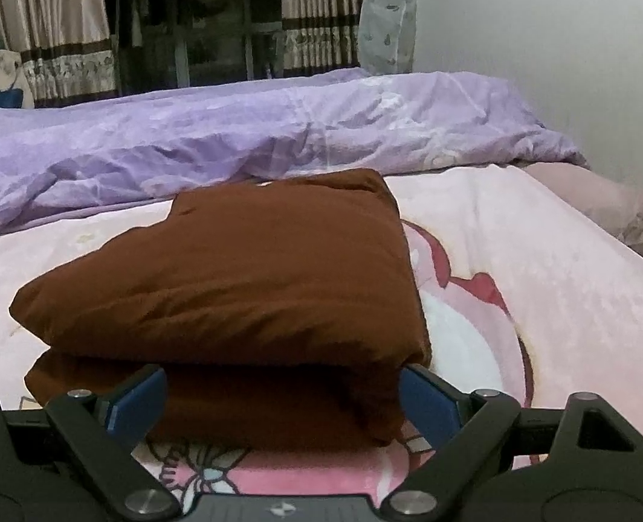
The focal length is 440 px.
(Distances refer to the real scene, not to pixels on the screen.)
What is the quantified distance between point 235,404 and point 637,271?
1.511 feet

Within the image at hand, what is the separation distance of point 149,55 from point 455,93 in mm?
2927

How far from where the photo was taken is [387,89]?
3.062 feet

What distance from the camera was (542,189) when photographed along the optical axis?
0.650m

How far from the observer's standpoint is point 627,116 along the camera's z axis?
1102 mm

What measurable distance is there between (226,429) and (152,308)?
0.275ft

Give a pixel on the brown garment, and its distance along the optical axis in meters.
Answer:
[231,295], 0.248 meters

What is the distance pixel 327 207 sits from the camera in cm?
34.9

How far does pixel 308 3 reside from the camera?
2.366 m

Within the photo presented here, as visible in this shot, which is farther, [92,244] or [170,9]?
[170,9]

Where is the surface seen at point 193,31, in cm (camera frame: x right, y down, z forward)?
(-94.3, -174.8, 301.9)

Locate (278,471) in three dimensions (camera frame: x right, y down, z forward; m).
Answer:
(-0.024, 0.126, 0.250)

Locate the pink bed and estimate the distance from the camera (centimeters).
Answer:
(582, 295), 39.7 centimeters

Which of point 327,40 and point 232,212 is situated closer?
point 232,212

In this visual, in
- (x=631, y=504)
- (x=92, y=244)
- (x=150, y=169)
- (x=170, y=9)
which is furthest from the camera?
(x=170, y=9)

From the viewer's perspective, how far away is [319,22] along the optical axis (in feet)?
7.966

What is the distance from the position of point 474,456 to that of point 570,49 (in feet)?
5.403

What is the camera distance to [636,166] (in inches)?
43.81

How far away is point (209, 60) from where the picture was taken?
10.611 ft
